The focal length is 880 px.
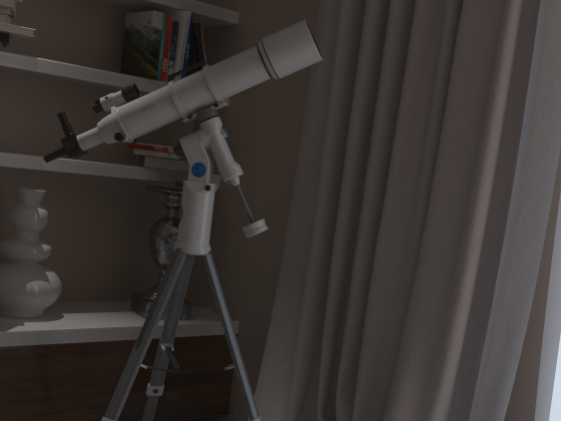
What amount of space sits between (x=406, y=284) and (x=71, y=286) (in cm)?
147

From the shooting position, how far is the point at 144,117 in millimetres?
2420

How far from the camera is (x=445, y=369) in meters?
2.35

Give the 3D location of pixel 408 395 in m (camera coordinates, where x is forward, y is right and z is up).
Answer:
(2.39, 0.35, -0.51)

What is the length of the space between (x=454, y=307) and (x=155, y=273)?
1.66 m

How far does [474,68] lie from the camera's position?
7.98ft

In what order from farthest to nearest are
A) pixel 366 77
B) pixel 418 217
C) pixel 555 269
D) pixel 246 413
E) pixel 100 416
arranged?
pixel 246 413 → pixel 100 416 → pixel 366 77 → pixel 418 217 → pixel 555 269

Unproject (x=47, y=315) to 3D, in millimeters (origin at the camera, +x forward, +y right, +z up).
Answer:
(3120, -808, -367)

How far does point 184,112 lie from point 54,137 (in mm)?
1070

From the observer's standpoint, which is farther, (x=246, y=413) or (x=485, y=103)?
(x=246, y=413)

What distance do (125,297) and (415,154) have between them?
153 cm

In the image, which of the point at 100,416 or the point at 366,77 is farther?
the point at 100,416

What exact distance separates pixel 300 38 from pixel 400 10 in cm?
48

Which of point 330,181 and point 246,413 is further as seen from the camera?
point 246,413

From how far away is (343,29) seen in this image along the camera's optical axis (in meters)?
2.85

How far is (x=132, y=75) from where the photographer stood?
11.0 feet

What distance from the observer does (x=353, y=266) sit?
2686mm

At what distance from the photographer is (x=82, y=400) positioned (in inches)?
118

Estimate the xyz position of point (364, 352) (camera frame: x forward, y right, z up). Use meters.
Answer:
(2.57, 0.25, -0.42)

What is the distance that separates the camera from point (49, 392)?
292cm

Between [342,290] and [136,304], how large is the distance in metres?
0.93

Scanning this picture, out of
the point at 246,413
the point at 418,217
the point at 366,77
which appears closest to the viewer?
the point at 418,217

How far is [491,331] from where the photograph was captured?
233 centimetres
